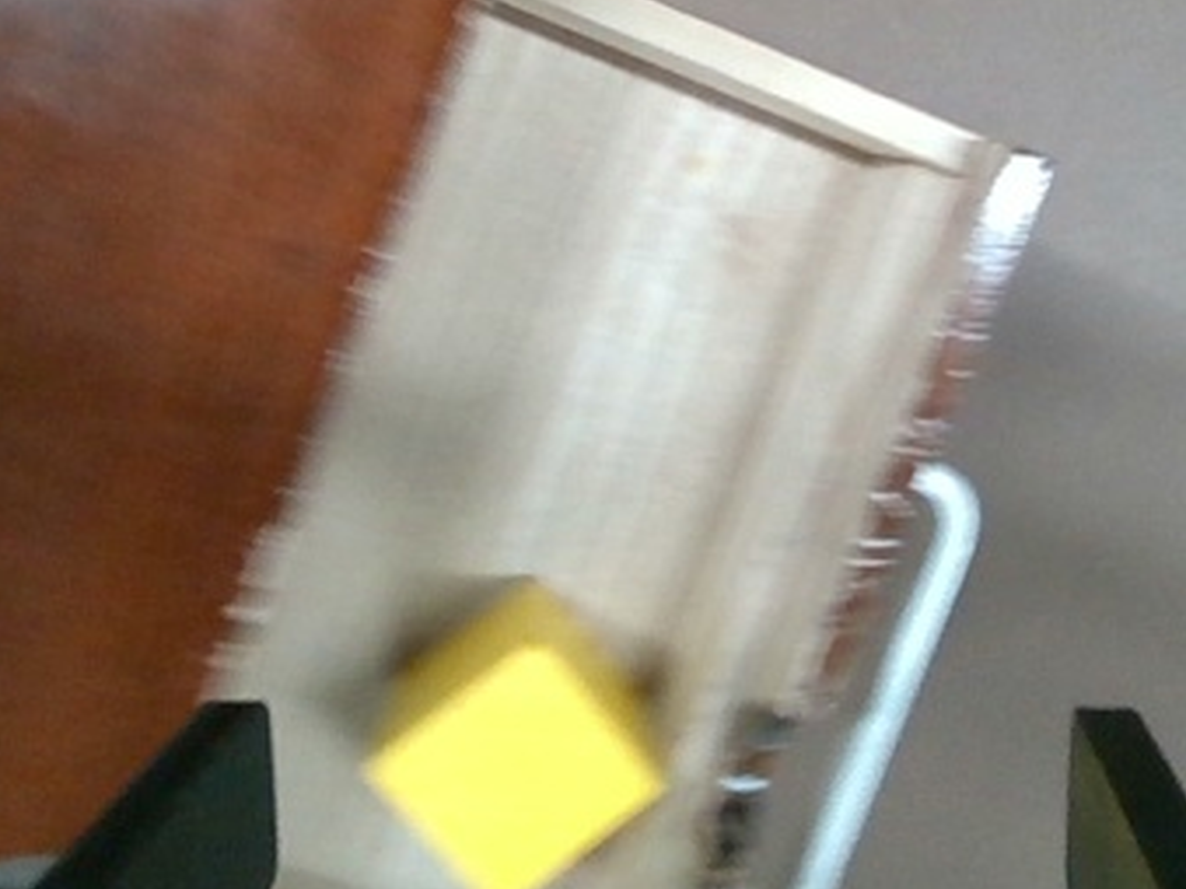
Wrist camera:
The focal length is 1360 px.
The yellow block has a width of 6.8 centimetres.
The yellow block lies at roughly 32.8 centimetres from the camera.
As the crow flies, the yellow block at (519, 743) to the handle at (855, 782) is 9.2 centimetres.
